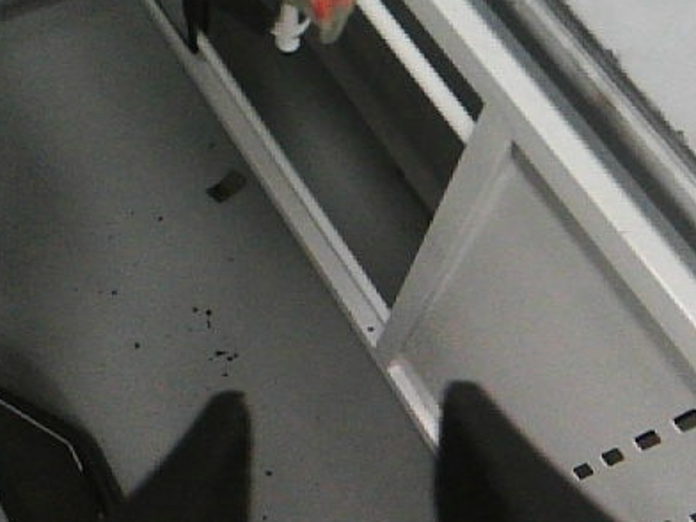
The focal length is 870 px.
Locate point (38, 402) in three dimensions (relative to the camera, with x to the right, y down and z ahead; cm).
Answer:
(-36.4, 16.5, 104.1)

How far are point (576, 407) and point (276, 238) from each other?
762 mm

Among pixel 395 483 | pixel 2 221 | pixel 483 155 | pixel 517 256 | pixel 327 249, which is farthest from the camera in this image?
pixel 2 221

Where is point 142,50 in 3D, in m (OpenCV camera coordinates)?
(-0.300, -0.308, 1.264)

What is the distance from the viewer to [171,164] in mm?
1197

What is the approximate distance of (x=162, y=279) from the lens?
112.8 centimetres

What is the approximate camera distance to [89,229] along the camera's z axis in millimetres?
1145

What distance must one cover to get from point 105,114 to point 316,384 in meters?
0.484

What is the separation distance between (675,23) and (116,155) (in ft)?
3.380

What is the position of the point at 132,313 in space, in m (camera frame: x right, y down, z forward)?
(-0.272, 0.066, 1.105)

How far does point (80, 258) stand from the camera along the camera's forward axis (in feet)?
3.698

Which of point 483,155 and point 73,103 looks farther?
point 73,103

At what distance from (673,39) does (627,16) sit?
0.018m

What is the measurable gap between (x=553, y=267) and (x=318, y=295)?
2.490ft

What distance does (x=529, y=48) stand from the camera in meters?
0.321

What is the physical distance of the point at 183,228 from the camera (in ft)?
3.805

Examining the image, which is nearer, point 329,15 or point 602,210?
point 329,15

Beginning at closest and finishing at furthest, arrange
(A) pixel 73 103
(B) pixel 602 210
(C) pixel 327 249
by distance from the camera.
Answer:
(B) pixel 602 210, (C) pixel 327 249, (A) pixel 73 103

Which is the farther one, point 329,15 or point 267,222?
point 267,222

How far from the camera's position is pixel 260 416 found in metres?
1.071

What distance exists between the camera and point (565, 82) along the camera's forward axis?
0.308 metres

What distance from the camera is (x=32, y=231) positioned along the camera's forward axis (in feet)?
3.721

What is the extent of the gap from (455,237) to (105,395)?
2.357 feet
